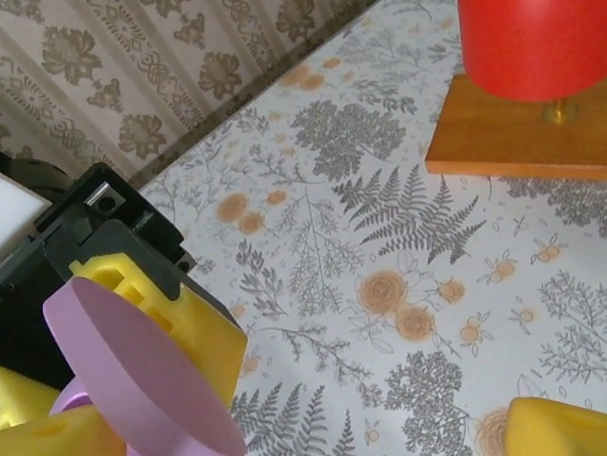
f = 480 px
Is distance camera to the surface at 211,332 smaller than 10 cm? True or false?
false
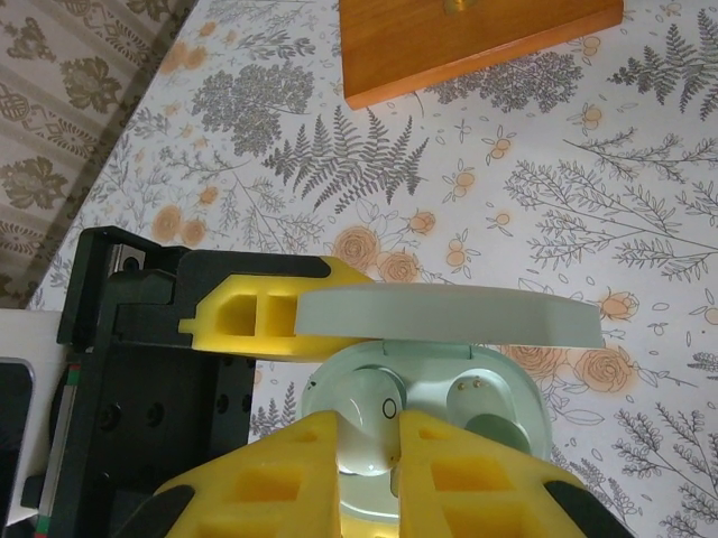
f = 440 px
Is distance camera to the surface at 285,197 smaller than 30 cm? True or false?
false
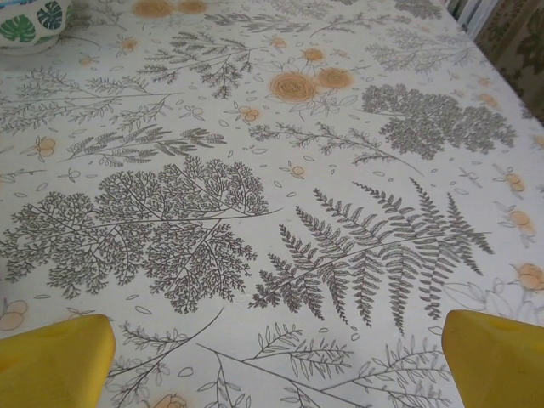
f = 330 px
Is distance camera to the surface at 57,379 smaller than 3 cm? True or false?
false
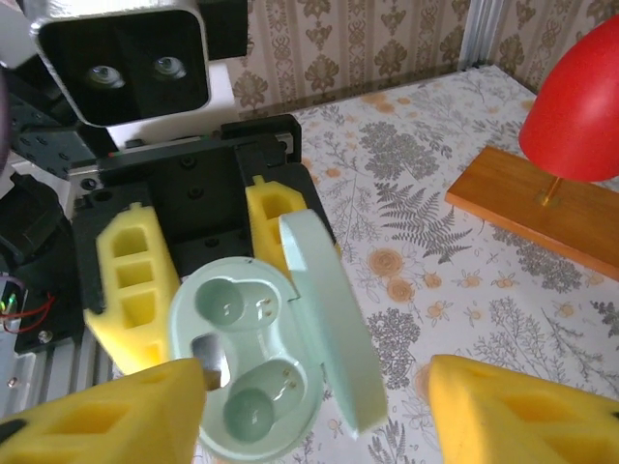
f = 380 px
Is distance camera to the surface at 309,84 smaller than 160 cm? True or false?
true
